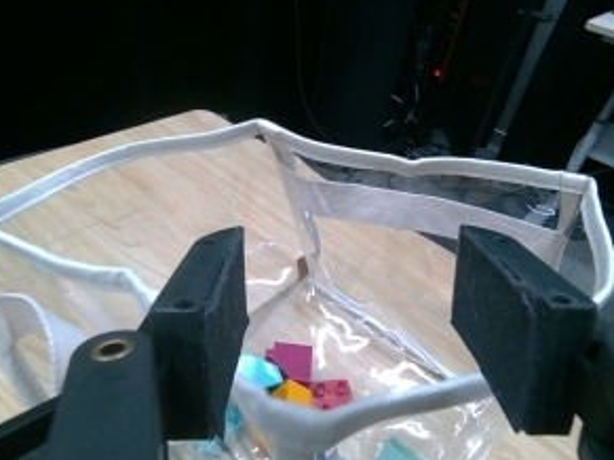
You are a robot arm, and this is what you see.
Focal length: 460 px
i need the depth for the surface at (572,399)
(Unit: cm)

7.1 centimetres, roughly.

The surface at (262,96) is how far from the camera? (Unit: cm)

Maybe 160.9 centimetres.

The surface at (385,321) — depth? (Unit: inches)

Roughly 16.0 inches from the viewpoint.

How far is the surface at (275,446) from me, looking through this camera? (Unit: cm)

Looks like 11.3 centimetres.

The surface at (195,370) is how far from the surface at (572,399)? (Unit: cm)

They're about 5.9 centimetres apart.

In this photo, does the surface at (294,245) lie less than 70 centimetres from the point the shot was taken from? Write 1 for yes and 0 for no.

1

